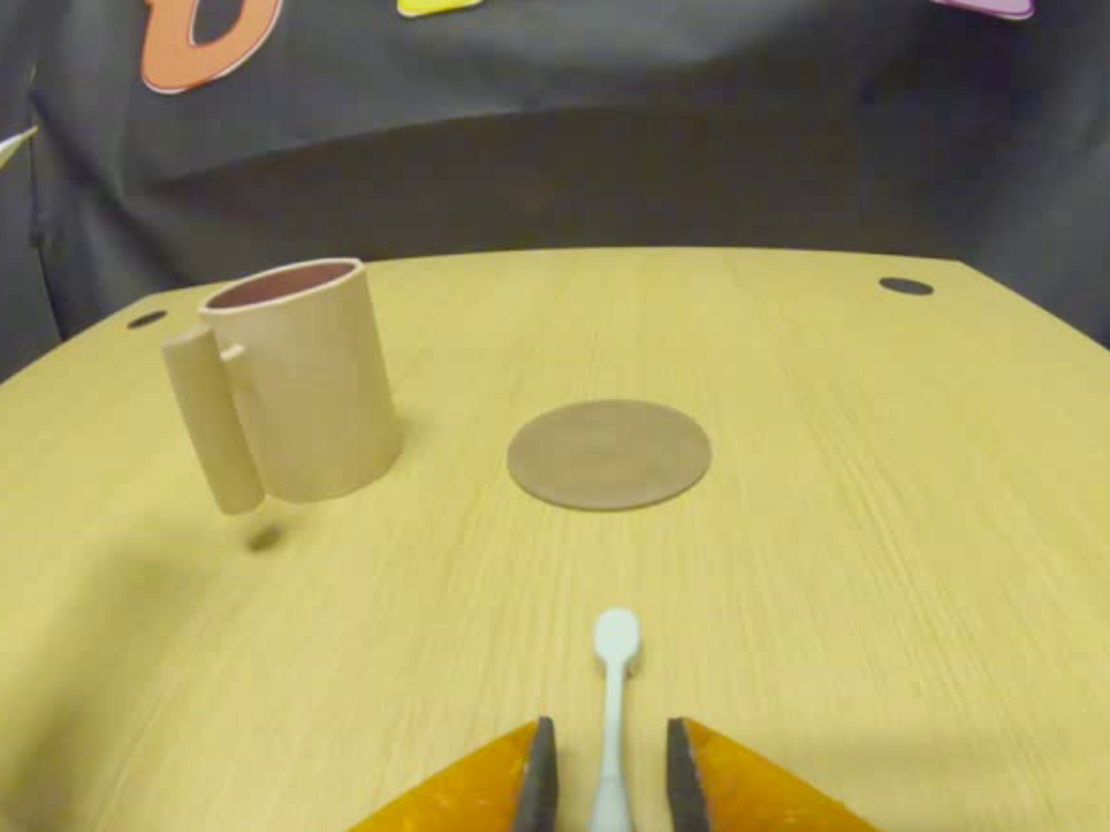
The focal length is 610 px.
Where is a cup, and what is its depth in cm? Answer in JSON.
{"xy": [274, 369], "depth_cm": 21.7}
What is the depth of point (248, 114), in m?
0.521
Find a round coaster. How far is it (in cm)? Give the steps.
Pixel: (611, 454)
Endpoints: (508, 454), (709, 454)
Size in the image = 709 − 508 = 201 px
Real size ≈ 9.6 cm
Depth = focal length × real size ÷ size in the image = 610 × 9.6 ÷ 201 = 29.1 cm
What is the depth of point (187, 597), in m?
0.201
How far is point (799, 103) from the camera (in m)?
0.506
